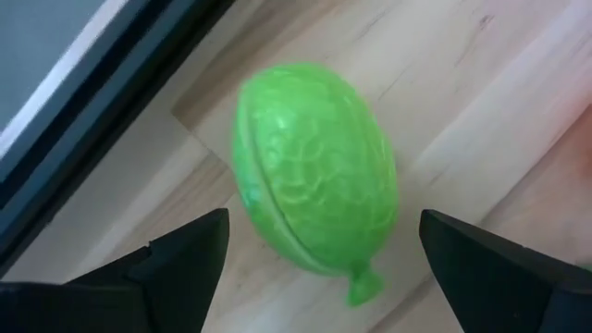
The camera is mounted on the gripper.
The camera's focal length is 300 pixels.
Q1. Quick one: depth of the surface at (194, 314)?
A1. 7.9 cm

Q2. Which is nearer in depth, the surface at (116, 71) or the surface at (13, 121)?
A2. the surface at (116, 71)

Q3. How far away does the surface at (145, 218) sit from the point where this was shot?
A3. 13.1 cm

Q4. Please report the distance between the lens and the surface at (546, 220).
A4. 11.8 cm

Q5. What's the depth of the surface at (474, 137) in this frame?
A5. 11.8 cm

Q6. Say the depth of the surface at (207, 55).
A6. 12.4 cm

